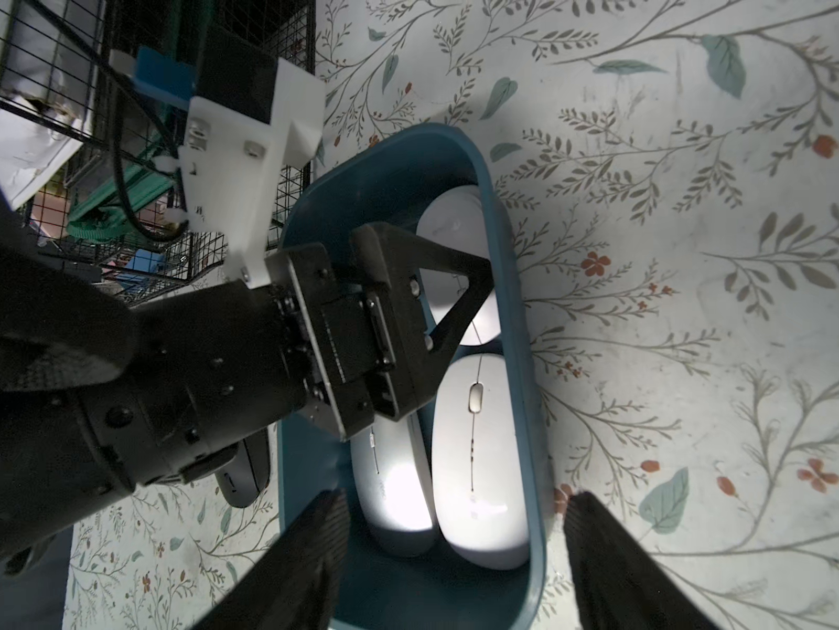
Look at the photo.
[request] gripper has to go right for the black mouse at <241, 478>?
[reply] No.
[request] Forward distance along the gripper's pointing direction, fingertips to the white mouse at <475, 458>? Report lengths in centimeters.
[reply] The white mouse at <475, 458> is 7.8cm ahead.
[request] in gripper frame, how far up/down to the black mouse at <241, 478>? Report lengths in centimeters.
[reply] Move the gripper 17.6cm down.
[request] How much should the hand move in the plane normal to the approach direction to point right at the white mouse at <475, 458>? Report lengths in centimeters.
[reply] It's 0.8cm right and 6.8cm down.
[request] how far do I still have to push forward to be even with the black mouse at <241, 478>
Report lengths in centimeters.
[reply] 15.2cm more.
